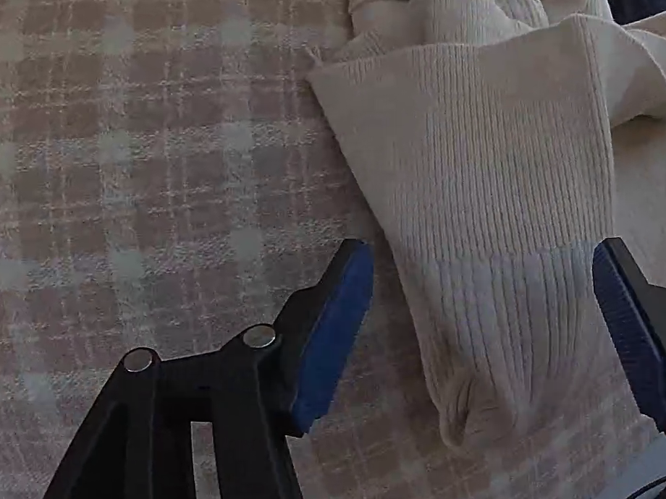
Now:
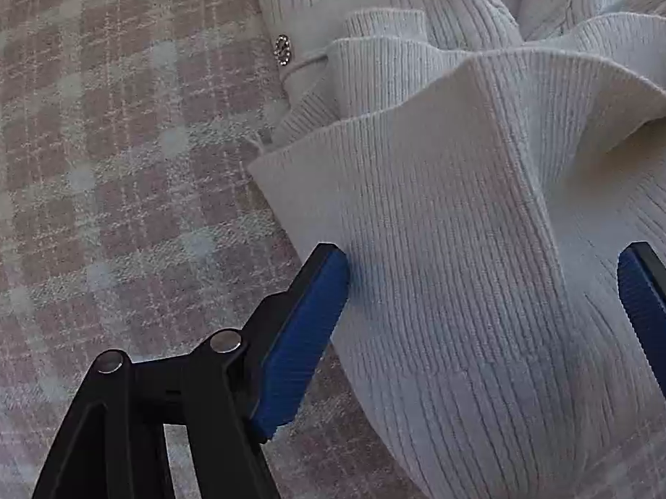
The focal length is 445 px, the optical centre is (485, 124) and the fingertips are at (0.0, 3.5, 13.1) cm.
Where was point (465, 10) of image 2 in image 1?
out of view
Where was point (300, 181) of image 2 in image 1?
[366, 97]
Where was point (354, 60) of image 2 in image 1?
[448, 2]
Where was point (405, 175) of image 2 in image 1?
[491, 103]
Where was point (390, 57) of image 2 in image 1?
[477, 9]
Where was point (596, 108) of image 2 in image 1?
[629, 86]
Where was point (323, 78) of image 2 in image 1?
[397, 16]
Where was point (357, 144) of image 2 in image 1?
[450, 67]
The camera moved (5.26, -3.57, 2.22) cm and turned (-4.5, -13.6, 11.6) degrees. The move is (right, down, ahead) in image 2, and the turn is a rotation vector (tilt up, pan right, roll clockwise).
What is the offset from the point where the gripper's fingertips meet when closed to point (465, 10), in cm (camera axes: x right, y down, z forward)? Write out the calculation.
In image 1: out of view, so can't triangulate
Depth by eye ≈ 18.3 cm
Right of the camera = (x − centre x) × depth ÷ focal length = (465 − 485) × 18.3 ÷ 445 = -0.8 cm
Down from the camera = (y − centre y) × depth ÷ focal length = (10 − 124) × 18.3 ÷ 445 = -4.7 cm
Offset = (right, down, depth) − fingertips = (-0.8, -4.7, 18.3) − (0.0, 3.5, 13.1) = (-0.8, -8.2, 5.2) cm
Between the fingers? no
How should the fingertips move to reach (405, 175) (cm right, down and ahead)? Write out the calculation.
In image 1: (491, 103)
Lens distortion: small
Without the rotation = (491, 103) rotated by (4.5, 13.6, -11.6) degrees = (591, 55)
Shift in x = 591 − 405 = 186 px
Pixels from centre = 591 − 485 = 106 px
Depth = (focal length × move right − pixels from centre × move ahead) ÷ shift = (445 × 5.26 − 106 × 2.22) ÷ 186 = (2340.7 − 235.32) ÷ 186 = 2105.38 ÷ 186 = 11.3 cm
Right of the camera = (x − centre x) × depth ÷ focal length = (405 − 485) × 11.3 ÷ 445 = -2.0 cm
Down from the camera = (y − centre y) × depth ÷ focal length = (175 − 124) × 11.3 ÷ 445 = 1.3 cm
Offset = (right, down, depth) − fingertips = (-2.0, 1.3, 11.3) − (0.0, 3.5, 13.1) = (-2.0, -2.2, -1.8) cm
Between the fingers? no
